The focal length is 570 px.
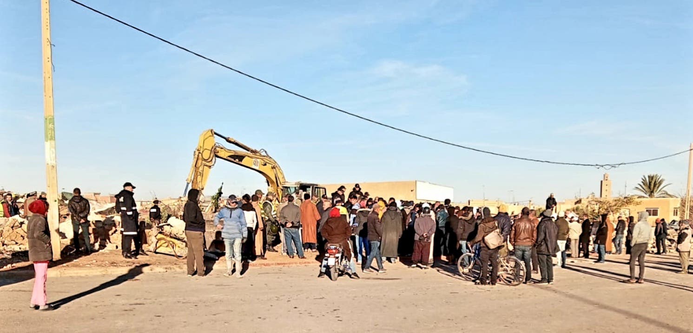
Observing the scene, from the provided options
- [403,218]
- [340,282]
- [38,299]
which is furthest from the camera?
[403,218]

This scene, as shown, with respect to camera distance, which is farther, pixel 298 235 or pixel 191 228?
pixel 298 235

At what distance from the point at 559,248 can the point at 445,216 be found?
11.6 feet

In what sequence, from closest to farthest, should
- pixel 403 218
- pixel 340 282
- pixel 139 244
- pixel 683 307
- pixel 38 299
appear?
pixel 38 299 → pixel 683 307 → pixel 340 282 → pixel 139 244 → pixel 403 218

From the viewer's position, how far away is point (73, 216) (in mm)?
14992

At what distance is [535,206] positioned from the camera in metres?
48.6

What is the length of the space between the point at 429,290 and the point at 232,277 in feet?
14.8

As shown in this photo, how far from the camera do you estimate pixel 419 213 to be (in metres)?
18.0

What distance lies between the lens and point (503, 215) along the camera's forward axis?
15422 millimetres

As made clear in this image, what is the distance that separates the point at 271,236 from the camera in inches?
739

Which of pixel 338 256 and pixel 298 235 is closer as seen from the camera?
pixel 338 256

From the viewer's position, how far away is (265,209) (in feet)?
61.6

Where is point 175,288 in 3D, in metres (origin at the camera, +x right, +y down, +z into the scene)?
(-3.43, 2.45, 11.52)

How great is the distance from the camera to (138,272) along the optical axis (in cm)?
1344

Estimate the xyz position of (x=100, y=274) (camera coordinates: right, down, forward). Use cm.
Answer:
(-557, 243, 1295)

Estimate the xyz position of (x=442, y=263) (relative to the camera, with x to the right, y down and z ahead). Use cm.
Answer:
(299, 304, 1786)

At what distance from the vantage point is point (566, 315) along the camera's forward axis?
9.88m

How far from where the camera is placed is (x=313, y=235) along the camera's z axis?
58.7ft

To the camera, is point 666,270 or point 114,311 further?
point 666,270

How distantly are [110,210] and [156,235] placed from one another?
32.6ft

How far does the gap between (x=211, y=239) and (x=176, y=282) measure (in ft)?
16.6

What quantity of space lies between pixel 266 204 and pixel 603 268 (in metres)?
10.9

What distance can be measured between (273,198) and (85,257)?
721cm
